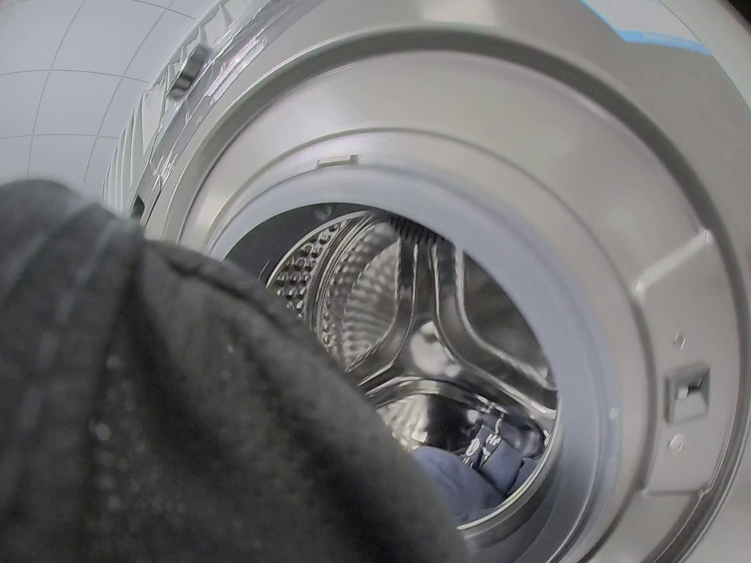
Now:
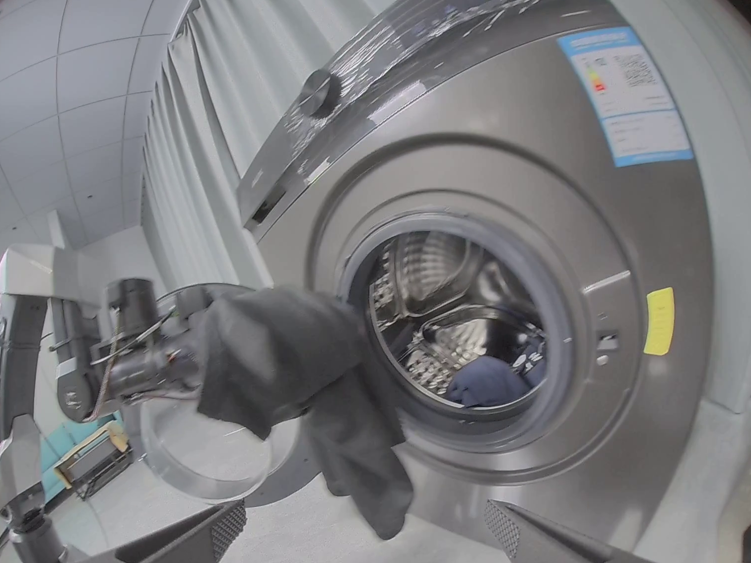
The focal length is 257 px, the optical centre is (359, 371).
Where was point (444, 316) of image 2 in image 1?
[374, 392]
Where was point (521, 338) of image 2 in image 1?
[471, 416]
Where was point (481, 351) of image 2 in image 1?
[422, 437]
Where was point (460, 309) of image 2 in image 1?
[392, 383]
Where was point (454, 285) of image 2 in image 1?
[381, 353]
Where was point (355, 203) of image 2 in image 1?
[207, 207]
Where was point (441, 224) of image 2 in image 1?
[310, 193]
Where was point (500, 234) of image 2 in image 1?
[427, 183]
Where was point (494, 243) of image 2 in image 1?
[416, 202]
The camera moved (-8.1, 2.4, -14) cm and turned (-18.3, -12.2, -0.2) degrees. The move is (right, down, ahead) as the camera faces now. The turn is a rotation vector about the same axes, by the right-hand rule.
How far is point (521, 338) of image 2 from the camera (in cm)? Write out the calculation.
In image 1: (471, 416)
Lens distortion: too large to triangulate
Depth by eye ≈ 53.2 cm
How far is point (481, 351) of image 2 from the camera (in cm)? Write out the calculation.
In image 1: (422, 437)
Lens distortion: too large to triangulate
Depth by eye ≈ 61.6 cm
